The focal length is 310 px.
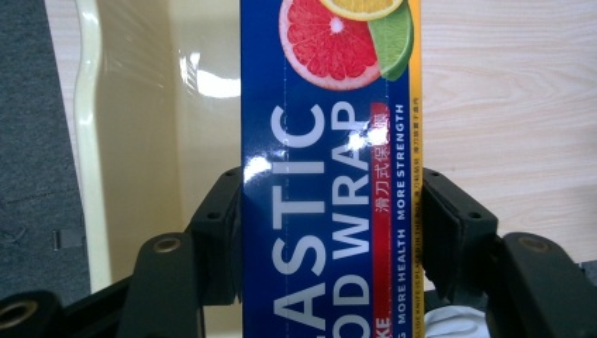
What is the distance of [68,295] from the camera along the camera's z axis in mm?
1010

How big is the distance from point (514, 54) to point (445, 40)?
0.093 meters

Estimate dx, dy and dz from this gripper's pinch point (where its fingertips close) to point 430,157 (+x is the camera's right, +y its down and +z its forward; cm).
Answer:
(14.5, -2.2, 24.5)

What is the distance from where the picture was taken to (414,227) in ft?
0.275

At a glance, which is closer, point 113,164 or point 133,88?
point 113,164

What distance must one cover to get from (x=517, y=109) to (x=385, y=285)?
1.288ft

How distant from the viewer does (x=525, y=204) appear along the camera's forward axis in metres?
0.393

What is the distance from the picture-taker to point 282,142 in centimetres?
8.2

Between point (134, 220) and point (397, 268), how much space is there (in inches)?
6.95

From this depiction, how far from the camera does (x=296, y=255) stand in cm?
8.1

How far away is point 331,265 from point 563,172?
1.521 feet

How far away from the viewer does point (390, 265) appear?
3.26 inches

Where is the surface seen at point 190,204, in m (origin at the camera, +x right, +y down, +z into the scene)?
(-0.110, 0.036, 0.312)

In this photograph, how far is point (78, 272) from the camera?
1006 mm

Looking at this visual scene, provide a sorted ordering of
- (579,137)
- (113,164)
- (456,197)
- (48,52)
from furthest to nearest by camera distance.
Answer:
(48,52), (579,137), (113,164), (456,197)

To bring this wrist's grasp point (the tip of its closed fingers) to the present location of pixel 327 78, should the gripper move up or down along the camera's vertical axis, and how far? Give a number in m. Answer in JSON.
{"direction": "up", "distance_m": 0.032}

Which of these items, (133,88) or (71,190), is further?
(71,190)

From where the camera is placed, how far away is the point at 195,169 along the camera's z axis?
0.309 m

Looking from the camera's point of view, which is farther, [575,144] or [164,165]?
[575,144]

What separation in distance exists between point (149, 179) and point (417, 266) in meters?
0.205

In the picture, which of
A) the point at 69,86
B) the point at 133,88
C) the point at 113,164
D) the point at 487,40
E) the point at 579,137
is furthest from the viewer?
the point at 579,137

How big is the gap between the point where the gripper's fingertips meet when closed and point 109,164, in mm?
125

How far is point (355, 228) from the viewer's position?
8.2 centimetres

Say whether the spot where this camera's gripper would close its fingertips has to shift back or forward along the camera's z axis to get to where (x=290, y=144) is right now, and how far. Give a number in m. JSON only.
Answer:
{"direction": "back", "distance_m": 0.031}

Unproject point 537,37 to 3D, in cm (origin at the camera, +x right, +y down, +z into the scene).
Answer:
(28.5, -15.8, 36.3)

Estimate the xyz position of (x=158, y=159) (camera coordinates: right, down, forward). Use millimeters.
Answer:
(-114, -8, 248)
